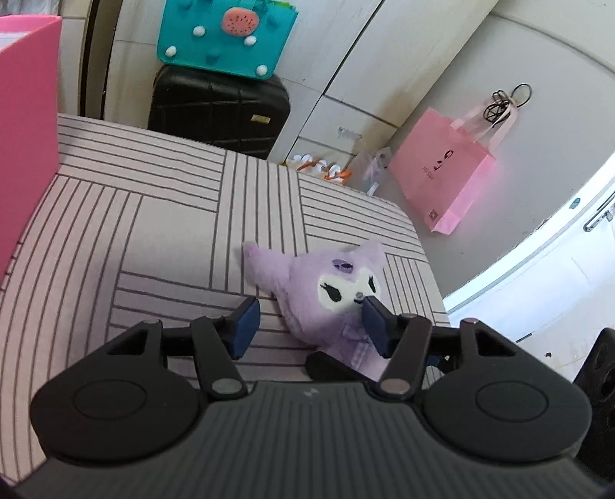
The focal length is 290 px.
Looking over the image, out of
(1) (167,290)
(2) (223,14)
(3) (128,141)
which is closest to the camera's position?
(1) (167,290)

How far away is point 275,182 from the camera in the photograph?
246mm

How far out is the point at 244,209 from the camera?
21.0 cm

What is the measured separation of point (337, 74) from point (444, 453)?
952 mm

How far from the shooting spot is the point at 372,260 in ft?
0.65

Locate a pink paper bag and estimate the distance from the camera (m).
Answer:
[446, 172], 0.699 m

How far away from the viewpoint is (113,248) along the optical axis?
0.458ft

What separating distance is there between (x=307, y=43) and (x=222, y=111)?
34.9cm

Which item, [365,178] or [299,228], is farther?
[365,178]

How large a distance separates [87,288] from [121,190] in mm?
74

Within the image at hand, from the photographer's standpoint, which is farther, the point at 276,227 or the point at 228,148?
the point at 228,148

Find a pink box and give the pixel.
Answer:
(27, 134)

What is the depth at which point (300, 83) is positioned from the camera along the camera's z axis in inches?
32.15

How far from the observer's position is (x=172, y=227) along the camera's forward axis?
170mm

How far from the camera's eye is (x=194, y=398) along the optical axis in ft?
0.16

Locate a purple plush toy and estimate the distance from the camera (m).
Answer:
(330, 303), 0.153 m

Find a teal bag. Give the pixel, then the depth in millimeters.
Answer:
(227, 34), 500 millimeters

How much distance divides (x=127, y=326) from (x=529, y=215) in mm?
731

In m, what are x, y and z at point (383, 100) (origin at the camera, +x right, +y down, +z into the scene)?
(0.259, -0.483, 0.909)

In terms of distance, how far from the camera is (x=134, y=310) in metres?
0.13

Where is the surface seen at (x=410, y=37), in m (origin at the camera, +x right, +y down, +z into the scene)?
(0.319, -0.636, 0.710)

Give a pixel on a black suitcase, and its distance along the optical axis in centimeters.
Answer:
(218, 111), 61.0 centimeters
